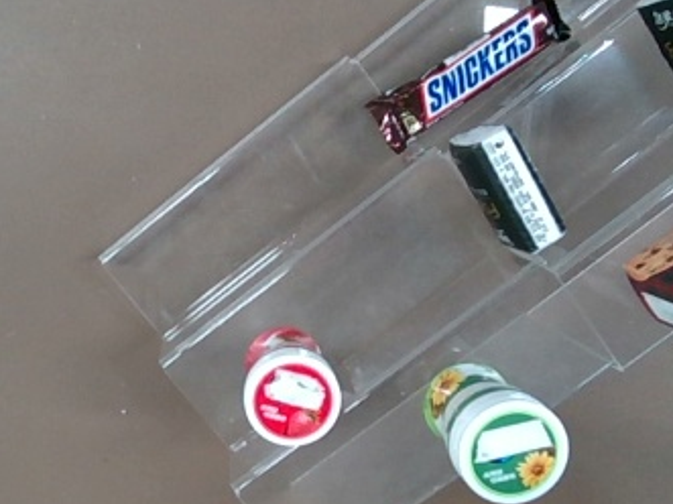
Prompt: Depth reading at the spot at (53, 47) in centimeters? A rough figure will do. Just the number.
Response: 56

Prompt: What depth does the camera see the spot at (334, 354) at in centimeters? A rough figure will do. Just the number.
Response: 61

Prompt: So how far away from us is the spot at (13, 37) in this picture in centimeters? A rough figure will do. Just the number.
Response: 56

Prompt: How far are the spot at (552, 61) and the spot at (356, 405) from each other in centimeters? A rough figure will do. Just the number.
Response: 27

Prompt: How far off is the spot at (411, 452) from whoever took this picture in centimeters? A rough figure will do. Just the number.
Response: 55

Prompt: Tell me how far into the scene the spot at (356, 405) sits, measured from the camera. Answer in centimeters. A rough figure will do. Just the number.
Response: 59

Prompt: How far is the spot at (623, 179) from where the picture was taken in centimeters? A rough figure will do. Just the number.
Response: 62

